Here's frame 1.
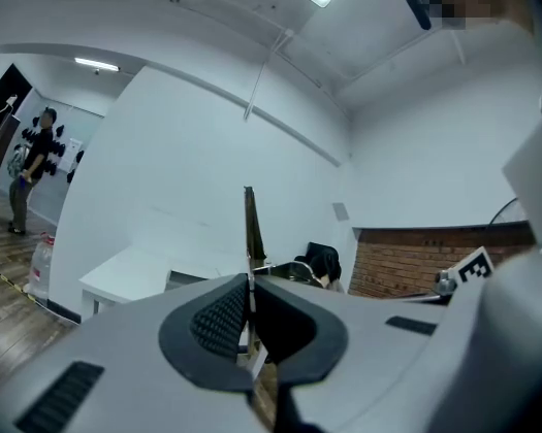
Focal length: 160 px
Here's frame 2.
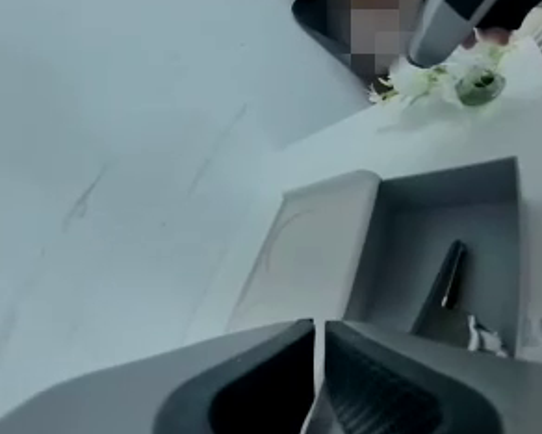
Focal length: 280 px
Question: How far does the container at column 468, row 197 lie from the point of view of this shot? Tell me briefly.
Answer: Estimated at 8.5 inches.

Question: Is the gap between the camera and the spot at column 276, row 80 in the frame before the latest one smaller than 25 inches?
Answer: no

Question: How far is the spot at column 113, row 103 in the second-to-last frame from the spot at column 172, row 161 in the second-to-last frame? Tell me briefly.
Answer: I'd say 28.6 inches.

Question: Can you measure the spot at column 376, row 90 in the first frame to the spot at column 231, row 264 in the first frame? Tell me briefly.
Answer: Just about 109.9 inches.

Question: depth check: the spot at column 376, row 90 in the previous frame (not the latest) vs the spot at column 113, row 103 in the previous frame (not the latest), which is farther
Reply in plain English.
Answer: Farther: the spot at column 376, row 90 in the previous frame (not the latest)

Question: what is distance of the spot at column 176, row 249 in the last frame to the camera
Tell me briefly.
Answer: Maybe 22.1 inches.

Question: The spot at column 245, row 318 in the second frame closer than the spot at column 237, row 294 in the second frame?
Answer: yes

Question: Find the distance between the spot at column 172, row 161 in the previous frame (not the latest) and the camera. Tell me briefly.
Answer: Approximately 36.2 inches.

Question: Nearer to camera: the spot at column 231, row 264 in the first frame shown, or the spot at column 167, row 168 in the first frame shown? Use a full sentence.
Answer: The spot at column 167, row 168 in the first frame shown sits closer.

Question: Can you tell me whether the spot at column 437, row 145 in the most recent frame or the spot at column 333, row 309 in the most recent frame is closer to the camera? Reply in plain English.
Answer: The spot at column 333, row 309 in the most recent frame, by the look of it.

